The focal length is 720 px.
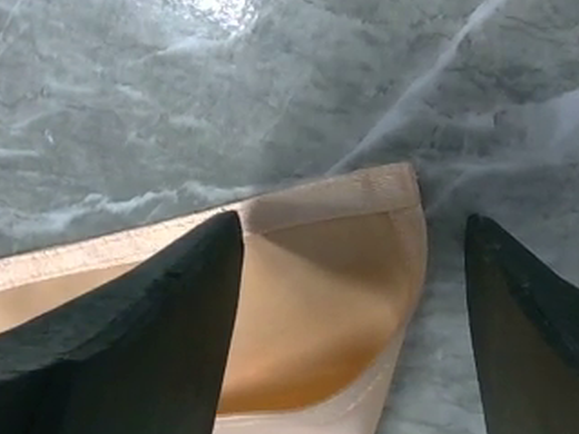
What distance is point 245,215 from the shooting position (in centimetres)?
16.0

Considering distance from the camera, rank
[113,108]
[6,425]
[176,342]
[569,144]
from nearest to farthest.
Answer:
[6,425] < [176,342] < [569,144] < [113,108]

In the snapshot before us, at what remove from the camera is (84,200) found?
0.17 meters

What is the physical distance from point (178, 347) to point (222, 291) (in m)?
0.03

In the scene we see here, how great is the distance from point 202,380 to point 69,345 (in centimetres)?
4.4

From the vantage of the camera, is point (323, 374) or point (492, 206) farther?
point (323, 374)

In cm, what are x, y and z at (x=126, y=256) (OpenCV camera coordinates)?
(-3.8, 0.9, 17.5)

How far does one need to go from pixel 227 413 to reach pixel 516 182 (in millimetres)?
98

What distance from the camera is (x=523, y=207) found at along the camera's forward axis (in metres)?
0.14

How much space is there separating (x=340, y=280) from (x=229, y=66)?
54mm

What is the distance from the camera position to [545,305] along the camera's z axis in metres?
0.09

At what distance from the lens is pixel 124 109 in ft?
0.50

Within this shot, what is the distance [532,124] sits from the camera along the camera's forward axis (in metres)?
0.13

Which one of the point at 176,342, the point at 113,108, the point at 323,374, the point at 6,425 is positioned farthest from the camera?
the point at 323,374

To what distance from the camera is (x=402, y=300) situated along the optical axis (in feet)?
0.53

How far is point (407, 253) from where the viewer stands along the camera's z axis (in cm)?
15.5

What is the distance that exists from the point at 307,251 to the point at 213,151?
0.100ft

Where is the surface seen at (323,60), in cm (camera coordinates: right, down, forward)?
(0.7, -3.0, 13.6)

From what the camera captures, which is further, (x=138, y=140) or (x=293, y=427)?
(x=293, y=427)

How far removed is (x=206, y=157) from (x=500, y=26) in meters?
0.07

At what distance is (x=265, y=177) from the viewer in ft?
0.51

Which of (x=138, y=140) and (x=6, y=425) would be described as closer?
(x=6, y=425)

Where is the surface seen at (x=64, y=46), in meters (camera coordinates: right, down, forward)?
(-0.046, -0.035, 0.149)
